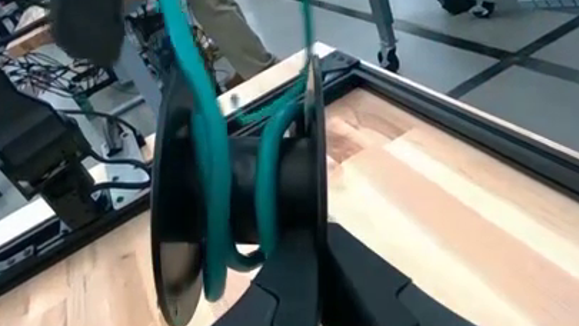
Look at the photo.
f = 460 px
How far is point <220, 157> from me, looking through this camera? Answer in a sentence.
The distance between the camera and point <220, 157> comes out to 107 mm.

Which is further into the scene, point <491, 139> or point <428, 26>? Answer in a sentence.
Depth comparison of point <491, 139> and point <428, 26>: the farther is point <428, 26>.

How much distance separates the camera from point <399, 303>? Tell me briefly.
The distance from the camera to point <399, 303> is 67 mm.

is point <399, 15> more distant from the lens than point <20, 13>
yes

